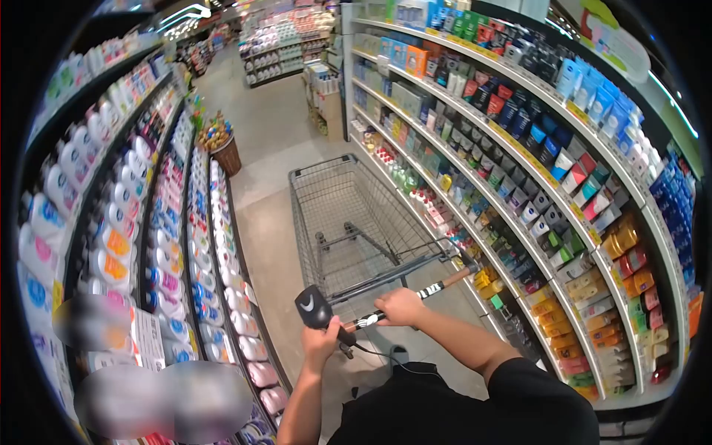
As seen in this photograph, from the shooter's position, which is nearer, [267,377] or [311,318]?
[311,318]

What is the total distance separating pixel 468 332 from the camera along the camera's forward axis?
38.8 centimetres

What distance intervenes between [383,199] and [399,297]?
1.891 feet

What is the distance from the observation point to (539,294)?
89.0 centimetres

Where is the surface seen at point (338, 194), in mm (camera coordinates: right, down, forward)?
(-151, -227, 1323)

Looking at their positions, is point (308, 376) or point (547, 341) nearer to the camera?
point (308, 376)

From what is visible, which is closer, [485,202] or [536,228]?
[536,228]

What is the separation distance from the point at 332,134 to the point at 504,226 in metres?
1.84

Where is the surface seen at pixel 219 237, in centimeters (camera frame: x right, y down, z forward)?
(-97.9, 3.4, 131.2)

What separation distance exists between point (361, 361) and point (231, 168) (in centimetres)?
205.5

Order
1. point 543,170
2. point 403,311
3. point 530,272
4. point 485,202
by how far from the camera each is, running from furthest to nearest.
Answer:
point 485,202, point 530,272, point 543,170, point 403,311

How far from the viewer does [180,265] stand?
0.73 metres

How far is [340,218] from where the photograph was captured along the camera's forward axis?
1.31m

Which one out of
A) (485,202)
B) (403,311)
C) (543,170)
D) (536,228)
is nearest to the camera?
(403,311)

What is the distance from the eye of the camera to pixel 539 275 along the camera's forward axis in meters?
0.85

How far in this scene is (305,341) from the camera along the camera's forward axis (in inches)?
17.61

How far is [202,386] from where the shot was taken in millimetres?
513

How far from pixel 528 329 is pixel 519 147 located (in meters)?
1.03

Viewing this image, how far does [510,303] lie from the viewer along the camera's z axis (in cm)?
110.9

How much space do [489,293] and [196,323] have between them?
1584mm

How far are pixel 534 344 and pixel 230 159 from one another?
2883 mm

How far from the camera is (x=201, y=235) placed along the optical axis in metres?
1.11

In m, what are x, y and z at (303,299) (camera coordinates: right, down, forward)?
(-0.136, 0.148, 0.477)
